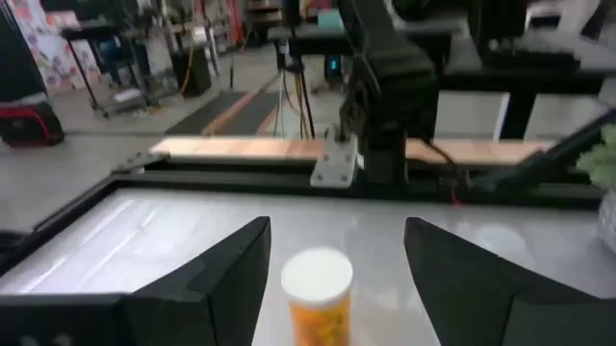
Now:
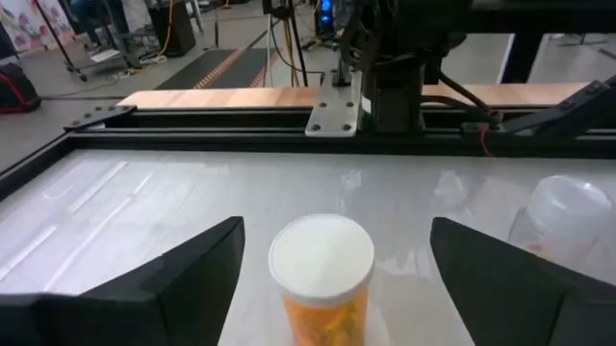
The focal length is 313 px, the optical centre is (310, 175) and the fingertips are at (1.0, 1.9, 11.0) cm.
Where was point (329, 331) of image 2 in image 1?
[322, 335]
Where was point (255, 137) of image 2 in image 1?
[268, 184]
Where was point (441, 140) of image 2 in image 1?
[421, 191]
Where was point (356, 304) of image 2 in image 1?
[342, 315]
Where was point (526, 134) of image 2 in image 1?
[488, 188]
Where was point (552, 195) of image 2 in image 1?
[486, 239]
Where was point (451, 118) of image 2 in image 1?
[431, 173]
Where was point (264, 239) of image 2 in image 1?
[275, 266]
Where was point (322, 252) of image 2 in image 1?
[318, 274]
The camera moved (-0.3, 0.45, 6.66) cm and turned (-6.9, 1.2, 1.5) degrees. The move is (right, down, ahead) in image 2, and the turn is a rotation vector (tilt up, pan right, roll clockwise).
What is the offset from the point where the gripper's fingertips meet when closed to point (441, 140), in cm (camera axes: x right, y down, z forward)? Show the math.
In image 1: (421, 191)
Lens distortion: small
Corrected for the turn = (421, 191) rotated by (6.9, -1.2, -1.5) degrees = (414, 150)
Shift in x = 414 − 441 = -27 px
Pixels from centre = 414 − 310 = 104 px
Depth = (focal length × move right − pixels from centre × move ahead) / shift = (313 × (-0.3) − 104 × 6.66) / (-27) = (-93.9 − 692.64) / (-27) = -786.54 / (-27) = 29.1 cm
Right of the camera = (x − centre x) × depth / focal length = (441 − 310) × 29.1 / 313 = 12.2 cm
Down from the camera = (y − centre y) × depth / focal length = (140 − 175) × 29.1 / 313 = -3.3 cm
From the fingertips = (right, down, depth) − fingertips = (12.2, -3.3, 29.1) − (1.0, 1.9, 11.0) = (11.2, -5.2, 18.1) cm
Between the fingers? no
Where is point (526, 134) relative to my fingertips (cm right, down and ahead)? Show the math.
In image 1: (488, 188)
Lens distortion: small
Corrected for the turn = (488, 188) rotated by (6.9, -1.2, -1.5) degrees = (480, 146)
Shift in x = 480 − 526 = -46 px
Pixels from centre = 480 − 310 = 170 px
Depth = (focal length × move right − pixels from centre × move ahead) / shift = (313 × (-0.3) − 170 × 6.66) / (-46) = (-93.9 − 1132.2) / (-46) = -1226.1 / (-46) = 26.7 cm
Right of the camera ≈ 18.5 cm
Down from the camera ≈ -3.6 cm
From the fingertips = (right, down, depth) − fingertips = (18.5, -3.6, 26.7) − (1.0, 1.9, 11.0) = (17.5, -5.5, 15.7) cm
Between the fingers? no
